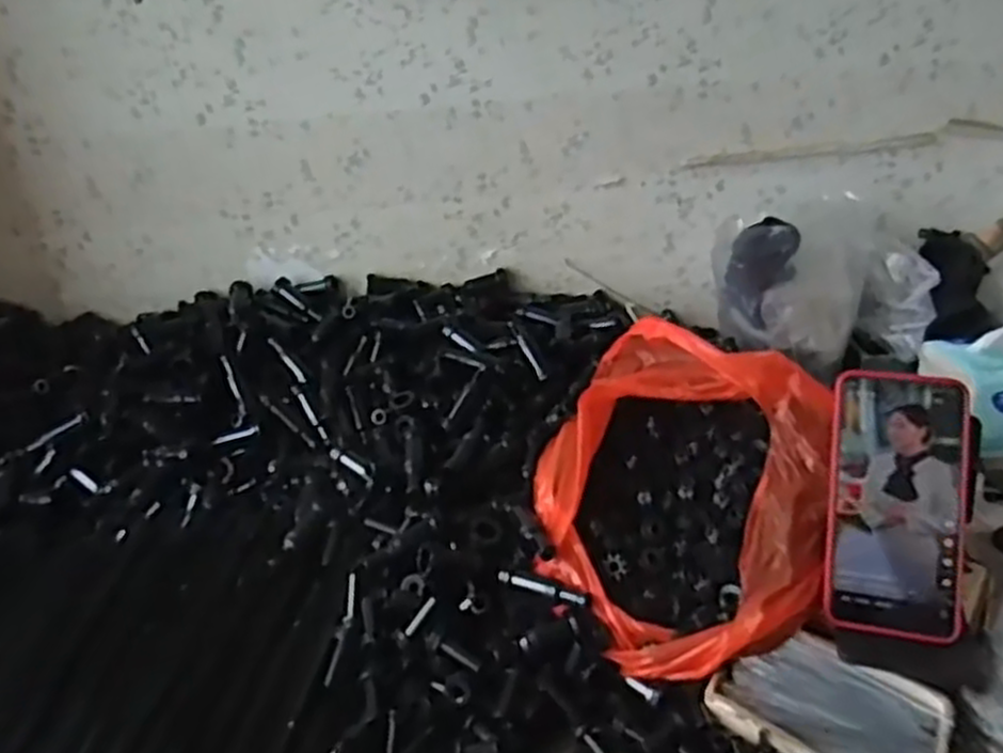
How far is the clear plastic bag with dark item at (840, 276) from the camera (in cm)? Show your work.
Opposite edges: (713, 281), (939, 281)
True span across the line of sight ≈ 21.9 cm
Span in the image = 939 − 713 = 226 px
Focal length ≈ 790 px
Depth = focal length × true span ÷ span in the image = 790 × 21.9 ÷ 226 = 76.6 cm
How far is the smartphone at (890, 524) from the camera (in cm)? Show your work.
Opposite edges: (906, 372), (892, 637)
True span across the line of sight ≈ 17.0 cm
Span in the image = √((906 − 892)² + (637 − 372)²) = 265 px
Depth = focal length × true span ÷ span in the image = 790 × 17.0 ÷ 265 = 50.7 cm
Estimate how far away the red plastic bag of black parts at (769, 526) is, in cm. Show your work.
Opposite edges: (656, 317), (656, 681)
True span across the line of sight ≈ 26.6 cm
Span in the image = 681 − 317 = 364 px
Depth = focal length × true span ÷ span in the image = 790 × 26.6 ÷ 364 = 57.7 cm
